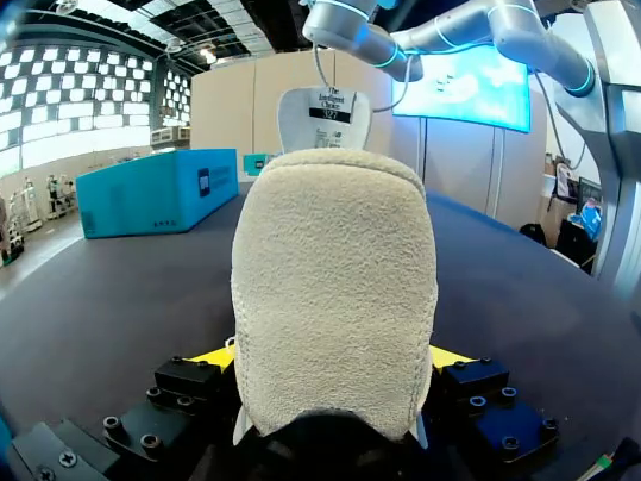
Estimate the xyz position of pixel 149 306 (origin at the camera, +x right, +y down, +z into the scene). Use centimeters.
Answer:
(-16.4, 6.0, 19.3)

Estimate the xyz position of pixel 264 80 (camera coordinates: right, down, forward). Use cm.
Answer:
(-54.5, -151.7, 199.8)

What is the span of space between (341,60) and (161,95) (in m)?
4.914

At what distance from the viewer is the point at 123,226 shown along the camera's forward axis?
0.377 meters

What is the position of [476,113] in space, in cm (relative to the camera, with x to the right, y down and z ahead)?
(107.6, -90.7, 135.4)

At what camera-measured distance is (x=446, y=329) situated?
0.553 ft

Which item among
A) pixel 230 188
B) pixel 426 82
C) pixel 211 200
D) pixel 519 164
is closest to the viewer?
pixel 211 200

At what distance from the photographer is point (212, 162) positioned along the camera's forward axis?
499 mm

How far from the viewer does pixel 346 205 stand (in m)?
0.066

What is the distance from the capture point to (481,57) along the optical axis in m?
1.146

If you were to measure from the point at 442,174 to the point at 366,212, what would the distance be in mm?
2372

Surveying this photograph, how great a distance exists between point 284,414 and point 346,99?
0.187 metres

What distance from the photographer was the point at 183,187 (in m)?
0.375

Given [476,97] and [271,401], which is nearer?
[271,401]

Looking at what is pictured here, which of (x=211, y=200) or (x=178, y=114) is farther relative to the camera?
(x=178, y=114)

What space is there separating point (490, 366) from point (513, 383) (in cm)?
8.5

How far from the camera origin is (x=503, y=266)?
0.875 ft

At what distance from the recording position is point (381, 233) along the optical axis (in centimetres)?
6.5

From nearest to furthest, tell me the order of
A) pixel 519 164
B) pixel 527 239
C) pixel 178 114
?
pixel 527 239, pixel 519 164, pixel 178 114

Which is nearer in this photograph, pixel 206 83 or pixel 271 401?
pixel 271 401

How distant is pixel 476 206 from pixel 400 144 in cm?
99.8

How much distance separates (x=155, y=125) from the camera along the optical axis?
4319 millimetres

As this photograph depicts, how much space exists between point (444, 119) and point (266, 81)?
1.604 metres
